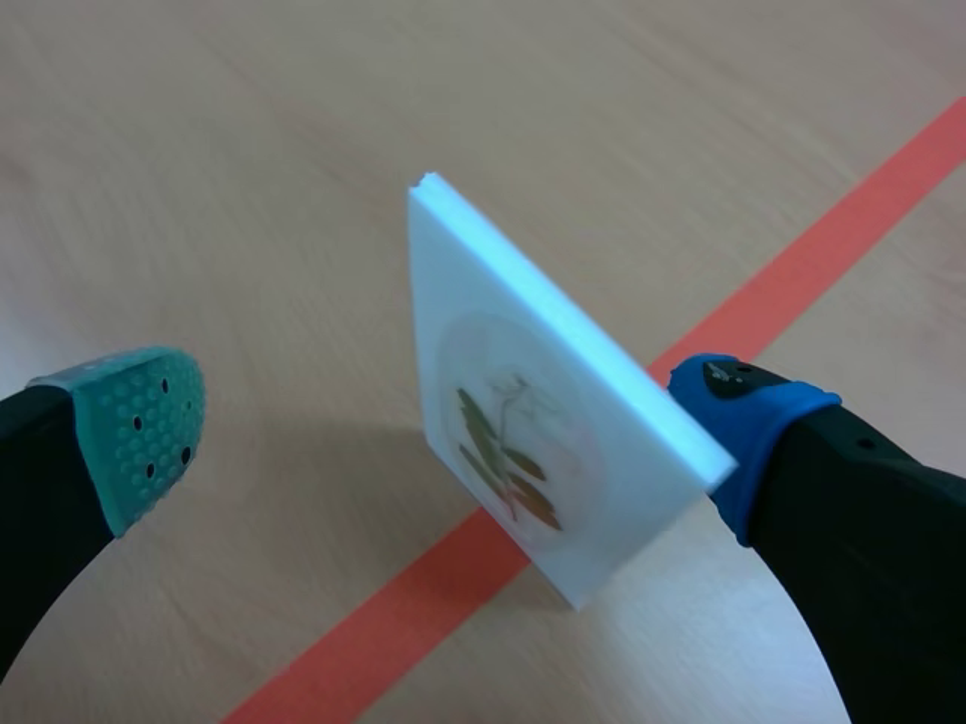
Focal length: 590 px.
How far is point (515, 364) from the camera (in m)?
0.089
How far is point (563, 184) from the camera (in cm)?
21.8
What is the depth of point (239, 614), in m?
0.147
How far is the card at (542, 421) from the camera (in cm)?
9.4
